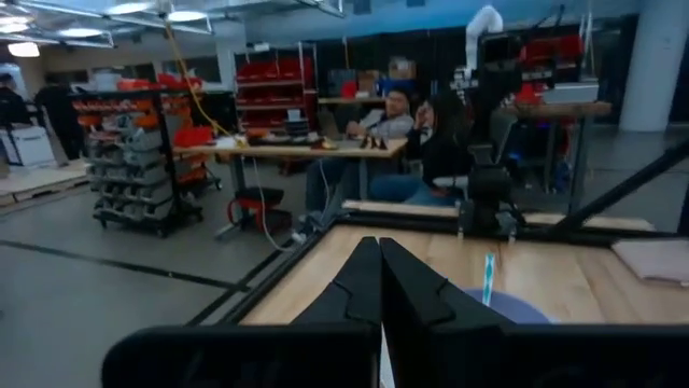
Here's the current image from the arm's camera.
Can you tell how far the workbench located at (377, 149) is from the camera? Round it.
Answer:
It's roughly 226 cm from the lens.
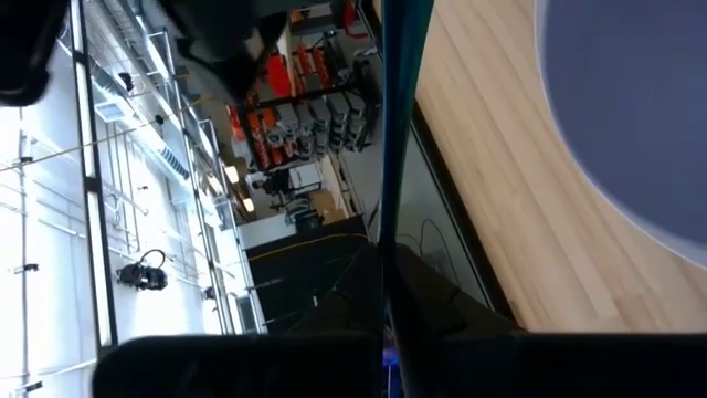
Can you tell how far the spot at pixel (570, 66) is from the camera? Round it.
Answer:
It's roughly 17 cm from the lens.
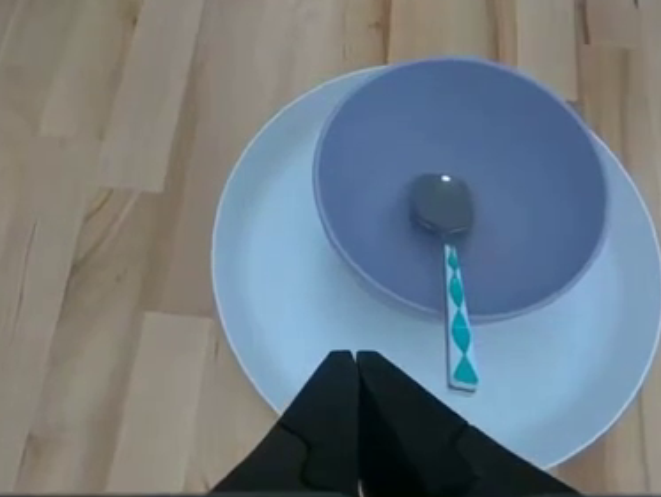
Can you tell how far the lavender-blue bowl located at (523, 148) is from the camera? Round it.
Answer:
It's roughly 33 cm from the lens.
